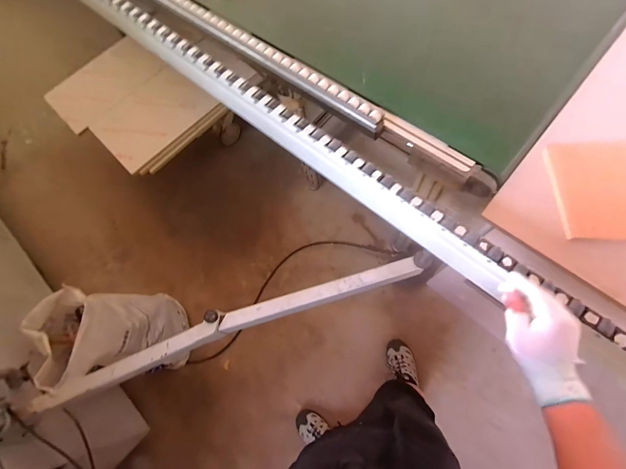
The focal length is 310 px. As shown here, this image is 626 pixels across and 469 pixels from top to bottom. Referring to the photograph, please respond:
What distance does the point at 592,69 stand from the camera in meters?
0.880

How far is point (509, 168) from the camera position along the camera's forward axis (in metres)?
0.800

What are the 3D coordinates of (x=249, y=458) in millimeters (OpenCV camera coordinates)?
(-256, 905, 1236)

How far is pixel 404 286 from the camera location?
142.9 cm

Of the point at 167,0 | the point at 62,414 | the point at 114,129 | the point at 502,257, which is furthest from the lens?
the point at 114,129

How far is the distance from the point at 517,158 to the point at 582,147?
14.5 cm

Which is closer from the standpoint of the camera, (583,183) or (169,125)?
(583,183)

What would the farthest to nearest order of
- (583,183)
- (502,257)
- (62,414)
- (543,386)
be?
(62,414) → (583,183) → (502,257) → (543,386)

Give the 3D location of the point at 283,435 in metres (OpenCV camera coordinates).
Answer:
(-0.122, 0.828, 1.263)

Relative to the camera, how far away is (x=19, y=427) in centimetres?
76.2

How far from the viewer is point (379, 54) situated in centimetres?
86.8

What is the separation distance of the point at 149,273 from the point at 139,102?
0.835 metres

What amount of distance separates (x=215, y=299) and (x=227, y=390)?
40.5 cm

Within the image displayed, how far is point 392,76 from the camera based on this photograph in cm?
86.7

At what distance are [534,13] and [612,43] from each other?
0.234m

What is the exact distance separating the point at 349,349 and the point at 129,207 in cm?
136.0

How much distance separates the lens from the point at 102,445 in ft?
3.770

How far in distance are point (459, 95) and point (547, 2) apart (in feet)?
1.607

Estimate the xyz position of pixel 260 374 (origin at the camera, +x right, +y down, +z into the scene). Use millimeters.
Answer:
(-232, 624, 1366)

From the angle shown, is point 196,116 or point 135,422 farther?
point 196,116

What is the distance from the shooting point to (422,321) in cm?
146.3

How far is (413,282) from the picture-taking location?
4.697 feet

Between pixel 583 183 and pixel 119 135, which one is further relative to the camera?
pixel 119 135
